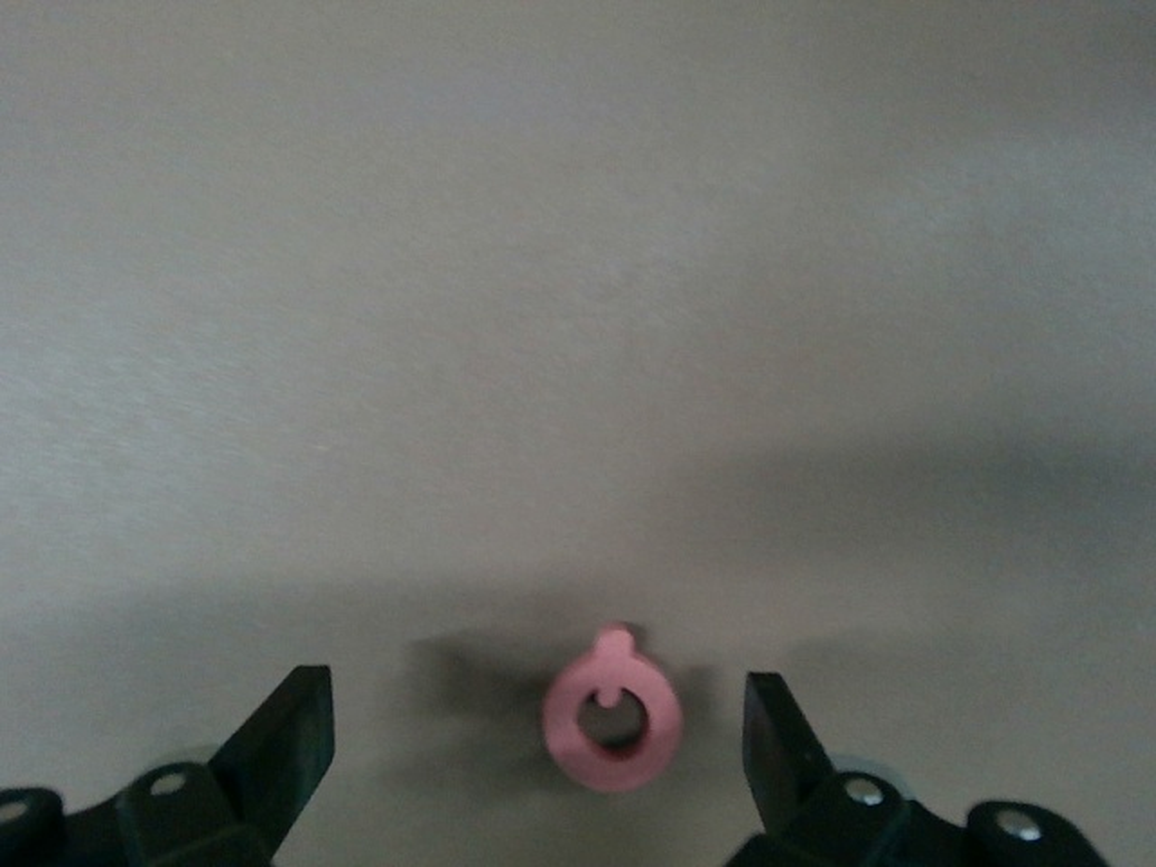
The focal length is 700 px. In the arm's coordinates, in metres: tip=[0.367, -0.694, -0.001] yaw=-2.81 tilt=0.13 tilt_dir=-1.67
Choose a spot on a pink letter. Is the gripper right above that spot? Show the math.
Pink letter: pixel (615, 721)
Where the gripper would land: (539, 704)
Offset right in the image ≈ 0.018 m
Offset up in the image ≈ -0.007 m
Image right, in the arm's axes = (cos(yaw), sin(yaw)) = (cos(-2.81), sin(-2.81)) = (-0.946, -0.326)
Image up, in the arm's axes = (-sin(yaw), cos(yaw)) = (0.326, -0.946)
Move = offset right × image right + offset up × image up = 0.018 × (-0.946, -0.326) + (-0.007) × (0.326, -0.946) = (-0.019, 0.001) m
New position = tip + move = (0.367, -0.694) + (-0.019, 0.001) = (0.348, -0.693) m
Distance to move = √((-0.019)² + 0.001²) = 0.019 m
Lined up (within 0.02 m)? 0.019 < 0.02, so yes
